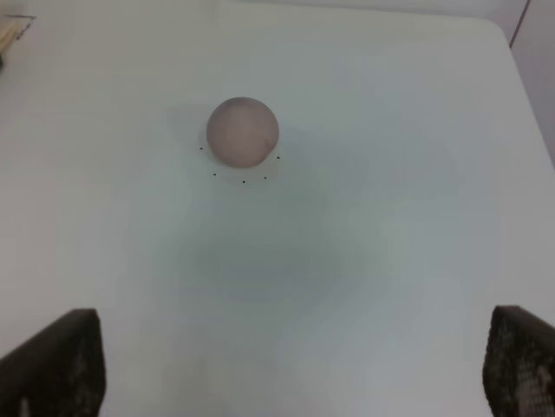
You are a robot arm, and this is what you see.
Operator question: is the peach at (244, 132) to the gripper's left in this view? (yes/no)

Yes.

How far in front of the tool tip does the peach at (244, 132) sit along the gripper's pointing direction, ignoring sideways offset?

36.2cm.

